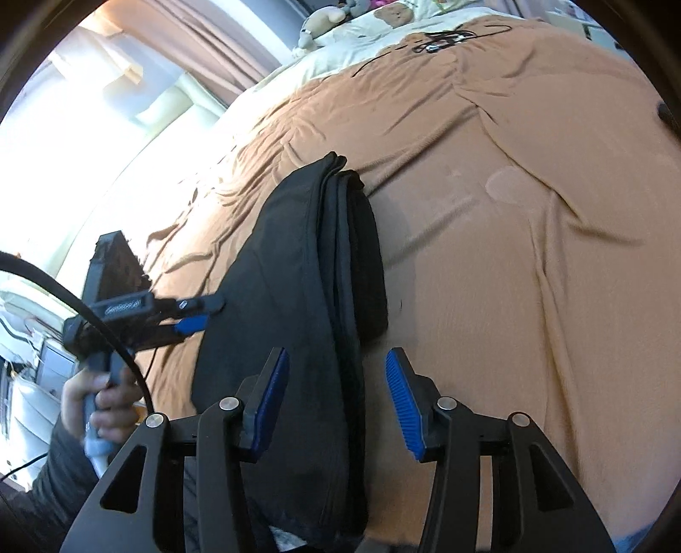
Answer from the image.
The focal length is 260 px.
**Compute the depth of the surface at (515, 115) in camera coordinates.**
Approx. 205 mm.

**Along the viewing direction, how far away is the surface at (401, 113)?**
Approx. 340 mm.

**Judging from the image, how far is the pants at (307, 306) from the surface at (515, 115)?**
Approx. 298 mm.

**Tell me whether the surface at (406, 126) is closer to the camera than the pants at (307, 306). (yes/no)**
No.

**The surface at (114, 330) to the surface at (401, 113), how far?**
Approx. 454 mm.

